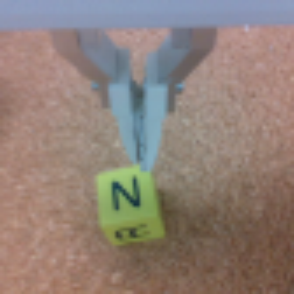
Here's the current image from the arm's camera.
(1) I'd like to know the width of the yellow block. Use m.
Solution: approximately 0.031 m
